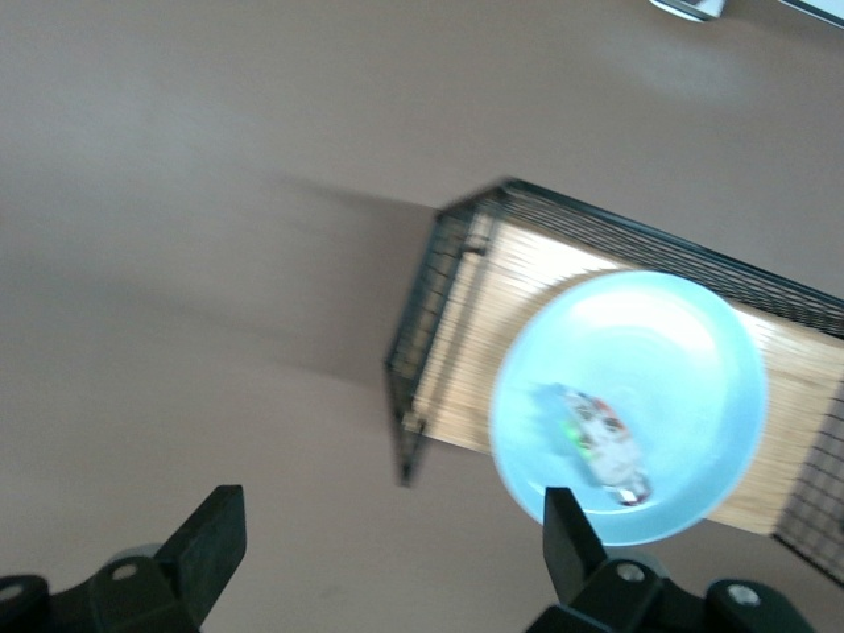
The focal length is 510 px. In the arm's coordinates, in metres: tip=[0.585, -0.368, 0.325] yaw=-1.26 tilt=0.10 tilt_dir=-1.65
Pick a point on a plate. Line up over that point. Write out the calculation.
Plate: at (652, 343)
Going straight down, the gripper lands at: (382, 344)
Offset right in the picture ≈ 0.177 m
Offset up in the picture ≈ 0.022 m
Picture right, in the arm's axes = (cos(yaw), sin(yaw)) = (cos(-1.26), sin(-1.26)) = (0.306, -0.952)
Picture up, in the arm's axes = (-sin(yaw), cos(yaw)) = (0.952, 0.306)
Move = offset right * picture right + offset up * picture up = 0.177 * (0.306, -0.952) + 0.022 * (0.952, 0.306) = (0.075, -0.162) m
Goal = tip + move = (0.585, -0.368) + (0.075, -0.162) = (0.660, -0.530) m
Length of the move = sqrt(0.075^2 + (-0.162)^2) = 0.179 m
Lined up before the move (within 0.02 m)? 0.179 >= 0.02, so no
